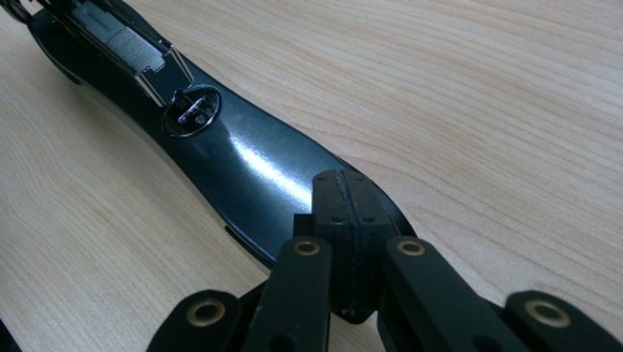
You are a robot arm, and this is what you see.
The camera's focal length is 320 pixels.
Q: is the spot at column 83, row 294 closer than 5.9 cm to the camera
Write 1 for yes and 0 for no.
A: 0
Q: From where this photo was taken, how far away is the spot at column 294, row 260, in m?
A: That's 0.06 m.
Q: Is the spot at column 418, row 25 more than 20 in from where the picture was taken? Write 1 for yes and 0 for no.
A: 0
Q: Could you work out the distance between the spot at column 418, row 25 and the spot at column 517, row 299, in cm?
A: I'd say 15 cm.
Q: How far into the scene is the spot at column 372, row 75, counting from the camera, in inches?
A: It's roughly 6 in from the lens.
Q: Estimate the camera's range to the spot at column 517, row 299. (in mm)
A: The depth is 56 mm.
